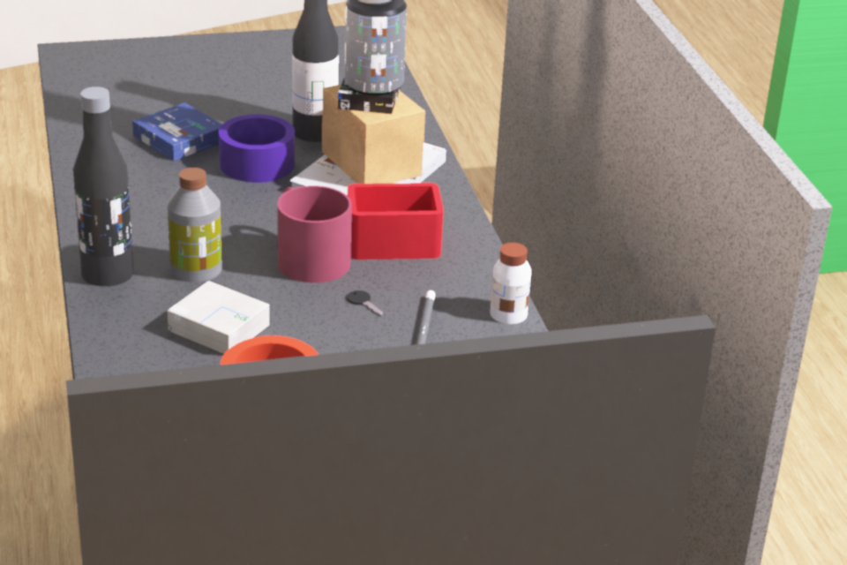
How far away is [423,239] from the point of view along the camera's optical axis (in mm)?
1982

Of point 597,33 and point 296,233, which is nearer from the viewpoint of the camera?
point 296,233

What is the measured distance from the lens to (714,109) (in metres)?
1.864

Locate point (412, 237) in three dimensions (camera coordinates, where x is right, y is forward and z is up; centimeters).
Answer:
(-1.3, 197.9, 5.3)

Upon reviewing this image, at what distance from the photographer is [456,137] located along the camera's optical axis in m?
4.134

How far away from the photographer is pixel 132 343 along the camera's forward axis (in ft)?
5.979

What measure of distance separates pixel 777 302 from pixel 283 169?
2.286 feet

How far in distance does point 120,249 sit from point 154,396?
59.5 centimetres

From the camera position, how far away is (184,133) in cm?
218.9

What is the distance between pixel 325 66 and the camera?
2179mm

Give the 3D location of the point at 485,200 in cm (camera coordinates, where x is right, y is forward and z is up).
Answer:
(14.4, 387.3, 18.9)

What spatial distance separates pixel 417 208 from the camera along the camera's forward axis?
203.7 cm

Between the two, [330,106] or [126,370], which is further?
[330,106]

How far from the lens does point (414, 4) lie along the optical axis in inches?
189.56

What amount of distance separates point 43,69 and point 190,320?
724 mm

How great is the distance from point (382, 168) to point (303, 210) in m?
0.153
